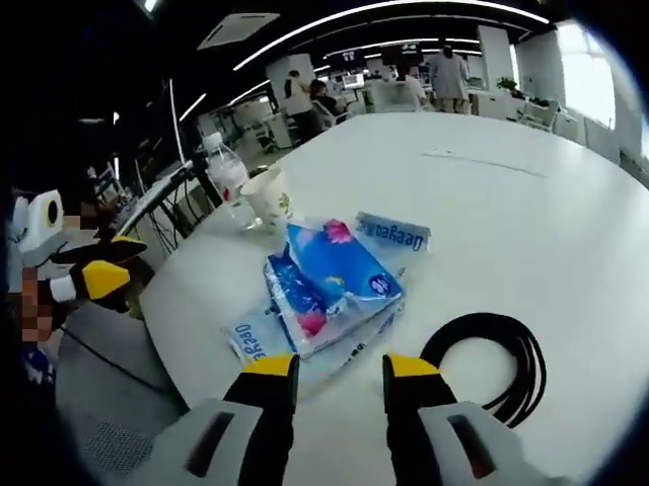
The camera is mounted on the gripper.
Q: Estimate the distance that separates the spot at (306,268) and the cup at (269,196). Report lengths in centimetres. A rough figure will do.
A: 13 centimetres
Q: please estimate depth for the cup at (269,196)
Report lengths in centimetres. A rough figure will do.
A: 27 centimetres
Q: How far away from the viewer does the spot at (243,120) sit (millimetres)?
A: 3659 millimetres
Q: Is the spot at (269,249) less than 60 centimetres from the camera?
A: Yes
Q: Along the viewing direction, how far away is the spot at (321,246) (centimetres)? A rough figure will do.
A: 24 centimetres
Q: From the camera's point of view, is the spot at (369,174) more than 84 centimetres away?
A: No
